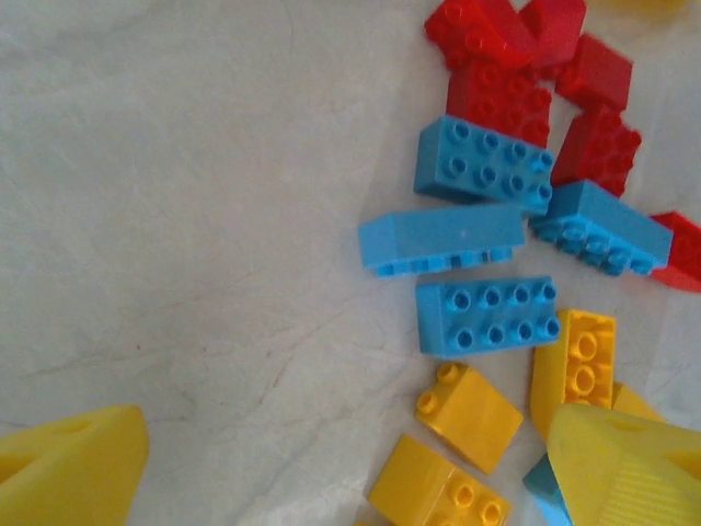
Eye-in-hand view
Edge to edge, the blue brick at (589,225) spans 0.036 m.
Looking through the camera, the blue brick at (589,225) is about 0.201 m away.
The depth of the six-stud yellow brick at (573,367) is 0.203 m.
